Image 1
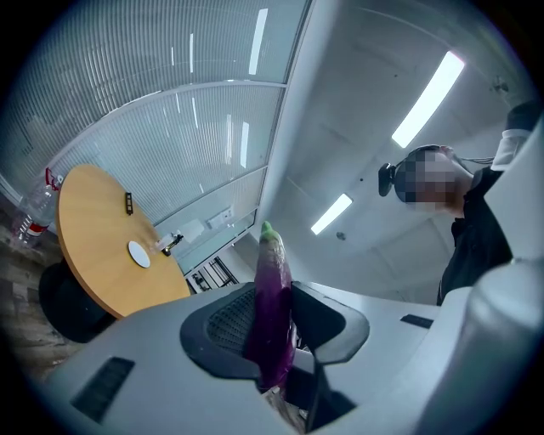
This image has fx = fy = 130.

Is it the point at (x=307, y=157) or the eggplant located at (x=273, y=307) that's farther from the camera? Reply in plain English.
The point at (x=307, y=157), I'd say.
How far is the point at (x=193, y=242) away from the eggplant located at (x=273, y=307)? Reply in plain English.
approx 2.23 m
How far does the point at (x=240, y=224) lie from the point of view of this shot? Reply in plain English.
It's roughly 2.92 m from the lens.
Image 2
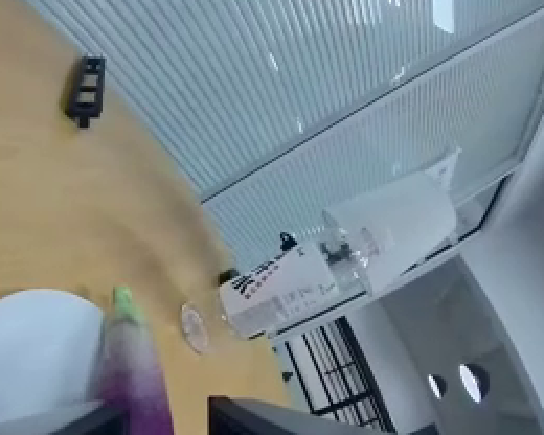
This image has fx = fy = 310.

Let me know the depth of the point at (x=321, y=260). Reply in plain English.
The depth is 0.30 m.
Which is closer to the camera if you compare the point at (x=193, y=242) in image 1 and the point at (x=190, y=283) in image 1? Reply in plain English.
The point at (x=193, y=242) in image 1 is the nearer one.
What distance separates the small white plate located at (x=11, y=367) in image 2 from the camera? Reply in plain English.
Approximately 0.10 m.
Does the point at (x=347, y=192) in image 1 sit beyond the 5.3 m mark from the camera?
no
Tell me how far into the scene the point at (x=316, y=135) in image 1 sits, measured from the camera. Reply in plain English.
Roughly 2.09 m.
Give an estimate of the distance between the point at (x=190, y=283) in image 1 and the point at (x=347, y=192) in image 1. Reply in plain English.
That's roughly 4.14 m.
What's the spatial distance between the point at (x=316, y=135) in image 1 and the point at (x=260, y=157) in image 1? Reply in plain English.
Close to 1.27 m.
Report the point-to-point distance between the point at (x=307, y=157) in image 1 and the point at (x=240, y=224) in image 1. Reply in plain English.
They're about 2.03 m apart.
